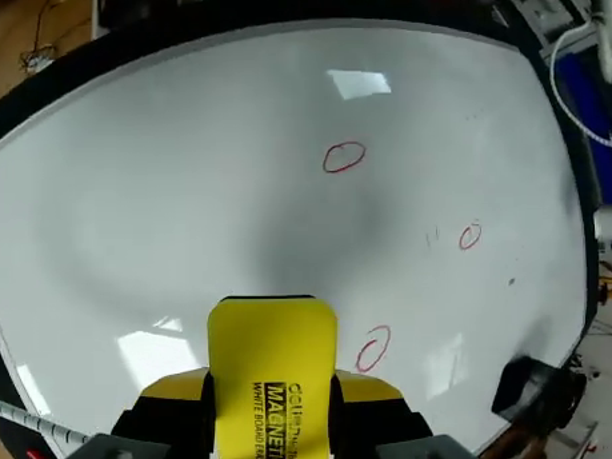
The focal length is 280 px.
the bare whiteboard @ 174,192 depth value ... 19.2cm
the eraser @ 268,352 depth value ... 9.1cm
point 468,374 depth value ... 24.9cm
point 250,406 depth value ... 8.6cm
